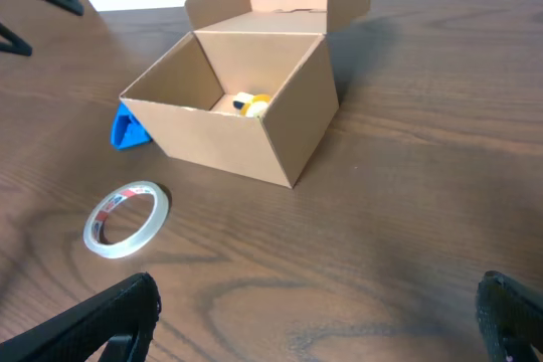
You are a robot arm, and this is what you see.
Ignoring the half of the frame that the tape roll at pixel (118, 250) is in, which half remains to look at, right or left?
Answer: right
Suppose the tape roll is slid to the right in the camera's view while the gripper stays still. Relative to the gripper, is the tape roll moving away from it or toward it?
Answer: toward it
